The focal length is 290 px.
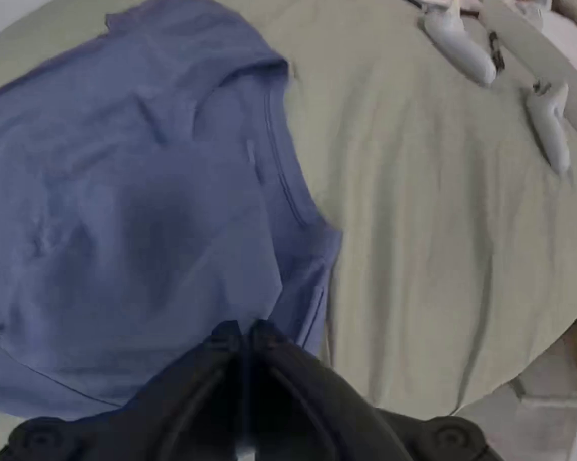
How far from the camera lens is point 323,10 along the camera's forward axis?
31.5cm

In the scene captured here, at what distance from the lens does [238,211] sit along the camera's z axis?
0.194 m

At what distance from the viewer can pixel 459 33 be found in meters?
0.273

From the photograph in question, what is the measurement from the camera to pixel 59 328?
0.501 ft

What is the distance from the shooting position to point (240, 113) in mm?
230

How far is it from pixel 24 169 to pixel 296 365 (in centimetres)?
32.2

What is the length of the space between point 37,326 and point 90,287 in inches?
2.32

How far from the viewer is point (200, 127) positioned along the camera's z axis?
0.732 ft

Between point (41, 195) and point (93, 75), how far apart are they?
6.66 inches

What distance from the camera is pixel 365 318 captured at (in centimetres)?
17.0

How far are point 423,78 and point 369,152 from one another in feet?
0.448

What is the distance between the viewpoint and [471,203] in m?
0.202

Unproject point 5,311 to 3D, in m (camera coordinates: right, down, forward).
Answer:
(-0.222, 0.074, 0.147)

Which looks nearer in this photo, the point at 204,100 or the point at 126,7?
the point at 204,100

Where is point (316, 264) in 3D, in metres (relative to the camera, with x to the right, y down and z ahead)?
(0.018, 0.021, 0.177)

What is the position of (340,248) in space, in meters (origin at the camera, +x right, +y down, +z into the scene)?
(0.034, 0.012, 0.186)

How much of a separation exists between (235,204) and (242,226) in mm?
19

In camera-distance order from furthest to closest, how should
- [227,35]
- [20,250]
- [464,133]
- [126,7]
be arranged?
1. [126,7]
2. [227,35]
3. [464,133]
4. [20,250]

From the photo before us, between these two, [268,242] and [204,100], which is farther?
[204,100]

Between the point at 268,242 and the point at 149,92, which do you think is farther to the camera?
the point at 149,92

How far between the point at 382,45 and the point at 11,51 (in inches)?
30.68

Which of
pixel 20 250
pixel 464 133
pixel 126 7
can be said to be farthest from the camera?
pixel 126 7

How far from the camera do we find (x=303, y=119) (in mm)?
229
